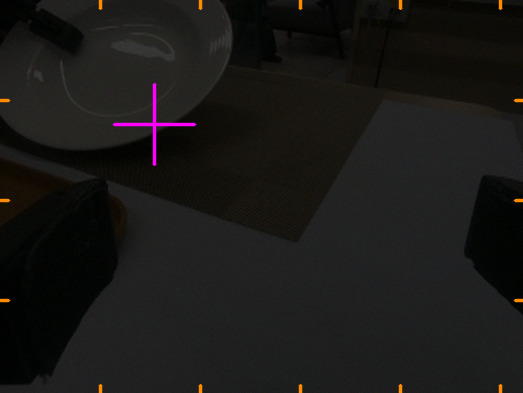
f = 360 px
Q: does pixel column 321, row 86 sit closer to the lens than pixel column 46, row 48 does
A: no
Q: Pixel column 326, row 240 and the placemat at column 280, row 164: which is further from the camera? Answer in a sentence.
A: In this photo, of pixel column 326, row 240 and the placemat at column 280, row 164, the more distant one is the placemat at column 280, row 164.
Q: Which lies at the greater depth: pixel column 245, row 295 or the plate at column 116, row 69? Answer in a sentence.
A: Depth comparison of pixel column 245, row 295 and the plate at column 116, row 69: the farther is the plate at column 116, row 69.
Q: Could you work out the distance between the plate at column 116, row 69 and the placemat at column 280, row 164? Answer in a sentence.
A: The plate at column 116, row 69 and the placemat at column 280, row 164 sit about 173 millimetres from each other.
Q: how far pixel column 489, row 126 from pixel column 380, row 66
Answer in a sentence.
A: The distance of pixel column 489, row 126 from pixel column 380, row 66 is about 1232 millimetres.
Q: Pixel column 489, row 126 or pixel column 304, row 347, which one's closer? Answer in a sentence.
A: From the camera's viewpoint, the closer of pixel column 304, row 347 and pixel column 489, row 126 is pixel column 304, row 347.
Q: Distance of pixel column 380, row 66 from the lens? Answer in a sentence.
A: The range from the camera to pixel column 380, row 66 is 1452 millimetres.
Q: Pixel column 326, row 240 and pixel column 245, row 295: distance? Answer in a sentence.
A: A string stretched from pixel column 326, row 240 to pixel column 245, row 295 would measure 61 millimetres.
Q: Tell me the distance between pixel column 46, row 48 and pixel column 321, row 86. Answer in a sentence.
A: The actual distance between pixel column 46, row 48 and pixel column 321, row 86 is close to 295 millimetres.
